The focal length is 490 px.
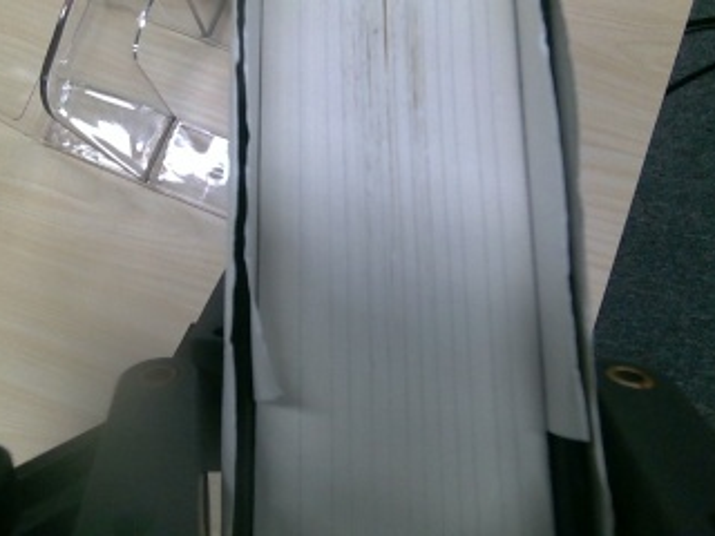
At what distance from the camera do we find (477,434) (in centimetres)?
6.9

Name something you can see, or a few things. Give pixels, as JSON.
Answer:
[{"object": "book", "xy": [394, 278]}]

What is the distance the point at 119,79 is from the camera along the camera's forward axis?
29.8cm

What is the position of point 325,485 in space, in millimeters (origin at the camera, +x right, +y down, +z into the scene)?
(-5, 30, 67)

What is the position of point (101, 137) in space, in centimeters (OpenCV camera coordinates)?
(-16.3, -8.3, 29.5)

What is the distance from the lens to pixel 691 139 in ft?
3.356

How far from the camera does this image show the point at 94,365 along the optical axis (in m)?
0.288

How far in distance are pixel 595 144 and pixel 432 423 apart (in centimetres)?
29.6

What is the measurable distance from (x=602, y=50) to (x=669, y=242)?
836 millimetres

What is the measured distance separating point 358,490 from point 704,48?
4.226ft

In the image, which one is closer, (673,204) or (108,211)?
(108,211)

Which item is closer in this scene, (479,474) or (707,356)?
(479,474)

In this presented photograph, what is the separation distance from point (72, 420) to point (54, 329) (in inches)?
2.28

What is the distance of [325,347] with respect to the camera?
0.227 feet

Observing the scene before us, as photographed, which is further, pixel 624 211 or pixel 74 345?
pixel 624 211

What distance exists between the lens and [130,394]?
6.6cm

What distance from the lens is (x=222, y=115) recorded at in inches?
11.80

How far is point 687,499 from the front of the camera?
5.4 centimetres
